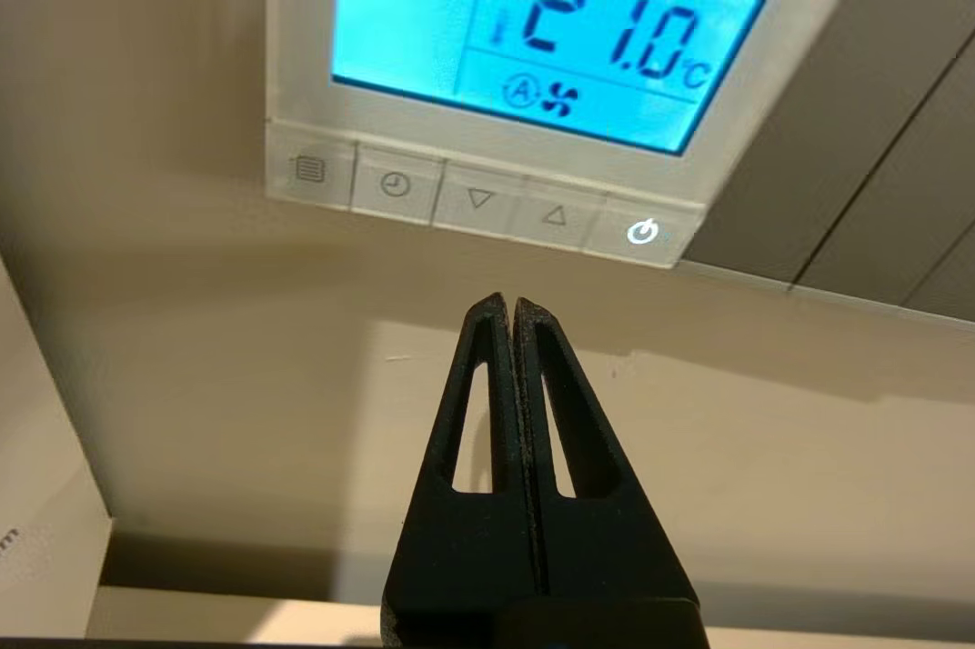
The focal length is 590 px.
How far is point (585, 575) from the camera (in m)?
0.071
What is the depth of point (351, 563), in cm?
26.3
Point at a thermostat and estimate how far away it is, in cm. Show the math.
Pixel: (539, 121)
Endpoints: (266, 133), (754, 133)
Size in pixels = 754 − 266 = 488 px
True size ≈ 8.7 cm
Distance from the camera = focal length × true size ÷ size in pixels = 590 × 8.7 ÷ 488 = 10.5 cm
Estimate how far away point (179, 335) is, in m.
0.161
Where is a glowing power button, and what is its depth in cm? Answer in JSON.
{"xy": [645, 230], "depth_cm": 11.9}
